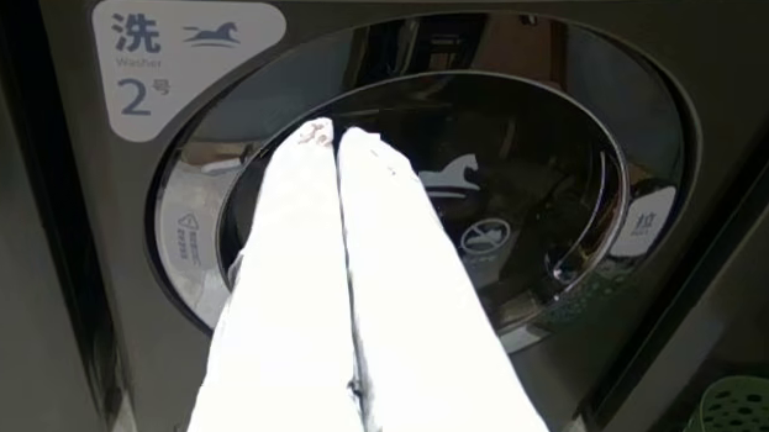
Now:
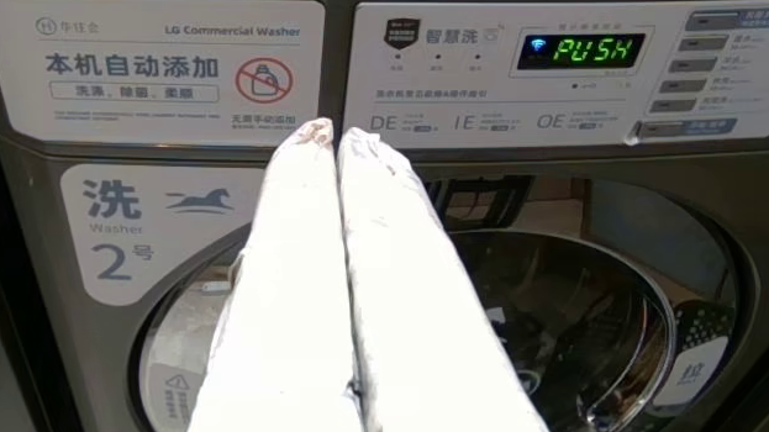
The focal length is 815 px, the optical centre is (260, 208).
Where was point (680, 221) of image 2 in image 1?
[627, 65]
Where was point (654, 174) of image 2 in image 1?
[600, 15]
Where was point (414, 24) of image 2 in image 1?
out of view
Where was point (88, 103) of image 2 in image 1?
out of view
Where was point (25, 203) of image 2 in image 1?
[60, 41]
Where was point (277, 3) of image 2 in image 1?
out of view
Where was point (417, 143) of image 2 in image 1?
out of view
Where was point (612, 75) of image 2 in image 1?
out of view
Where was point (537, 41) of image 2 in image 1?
out of view
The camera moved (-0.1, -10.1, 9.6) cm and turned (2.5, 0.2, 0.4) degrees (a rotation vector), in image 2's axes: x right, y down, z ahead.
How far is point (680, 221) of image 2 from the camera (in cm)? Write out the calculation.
Match in image 1: (627, 65)
Lens distortion: small
With the camera's turn undone = (627, 65) rotated by (-2.5, -0.2, -0.4) degrees = (620, 99)
Shift in y = 99 - 221 = -122 px
Pixels from centre = 99 - 208 = -109 px
Depth = (focal length · move down - pixels from centre · move ahead) / shift = (815 · (-10.1) - (-109) · 9.6) / (-122) = (-8231.5 - (-1046.4)) / (-122) = -7185.1 / (-122) = 58.9 cm
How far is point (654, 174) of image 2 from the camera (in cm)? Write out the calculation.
Match in image 1: (600, 15)
Lens distortion: small
With the camera's turn undone = (600, 15) rotated by (-2.5, -0.2, -0.4) degrees = (592, 50)
Shift in y = 50 - 174 = -124 px
Pixels from centre = 50 - 208 = -158 px
Depth = (focal length · move down - pixels from centre · move ahead) / shift = (815 · (-10.1) - (-158) · 9.6) / (-124) = (-8231.5 - (-1516.8)) / (-124) = -6714.7 / (-124) = 54.2 cm
